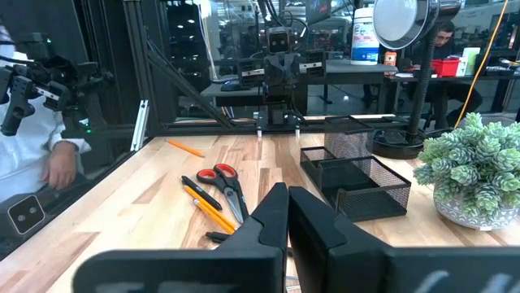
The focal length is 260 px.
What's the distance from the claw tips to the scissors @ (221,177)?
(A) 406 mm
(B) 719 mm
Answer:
A
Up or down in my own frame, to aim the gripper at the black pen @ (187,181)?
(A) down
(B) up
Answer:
A
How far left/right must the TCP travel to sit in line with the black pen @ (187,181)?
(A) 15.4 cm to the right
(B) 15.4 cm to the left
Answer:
B
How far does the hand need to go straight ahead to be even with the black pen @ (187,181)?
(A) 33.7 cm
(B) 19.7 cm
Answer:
A
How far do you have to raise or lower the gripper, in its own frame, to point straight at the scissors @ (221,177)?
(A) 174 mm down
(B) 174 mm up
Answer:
A
